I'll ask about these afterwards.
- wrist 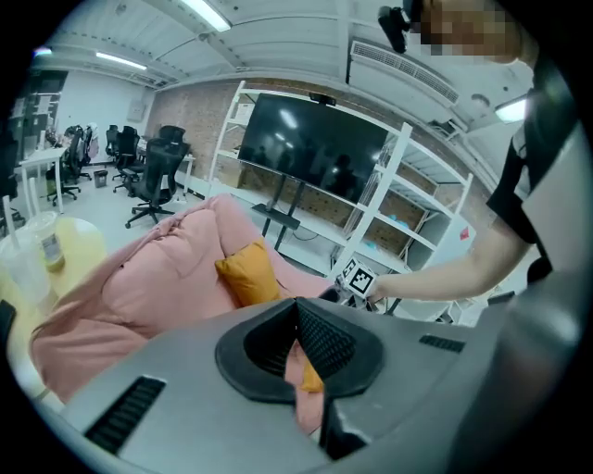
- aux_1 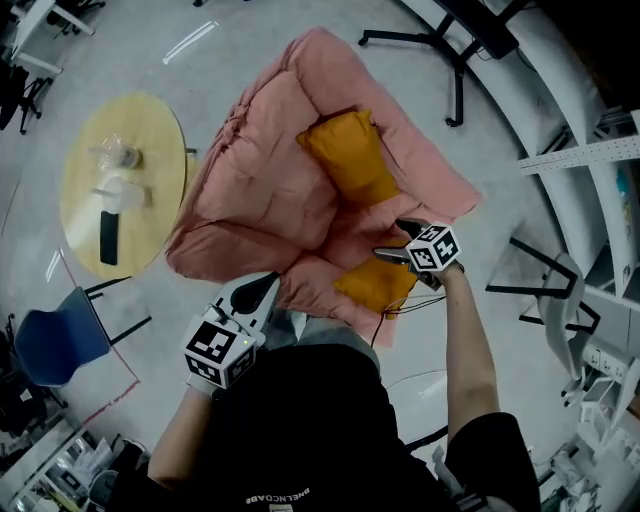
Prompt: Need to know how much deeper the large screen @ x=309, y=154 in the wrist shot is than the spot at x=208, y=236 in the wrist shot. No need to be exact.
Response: 0.8m

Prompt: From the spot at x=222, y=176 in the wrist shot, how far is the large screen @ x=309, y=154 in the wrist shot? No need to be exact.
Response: 1.2m

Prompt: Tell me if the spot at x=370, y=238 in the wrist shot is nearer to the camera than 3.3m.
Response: Yes

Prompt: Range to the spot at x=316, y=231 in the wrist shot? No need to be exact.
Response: 1.5m

